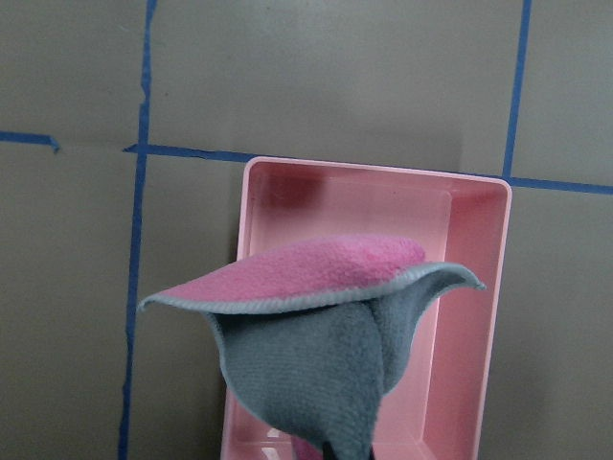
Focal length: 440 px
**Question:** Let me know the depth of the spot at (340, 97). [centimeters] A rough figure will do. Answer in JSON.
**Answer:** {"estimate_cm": 48}

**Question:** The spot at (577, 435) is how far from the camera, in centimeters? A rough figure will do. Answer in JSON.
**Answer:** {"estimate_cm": 56}

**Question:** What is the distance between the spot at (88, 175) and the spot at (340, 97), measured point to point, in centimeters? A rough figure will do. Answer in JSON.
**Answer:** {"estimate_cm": 28}

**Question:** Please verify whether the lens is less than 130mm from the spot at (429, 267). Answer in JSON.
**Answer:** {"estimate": false}

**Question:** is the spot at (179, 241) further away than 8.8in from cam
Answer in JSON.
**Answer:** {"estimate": true}

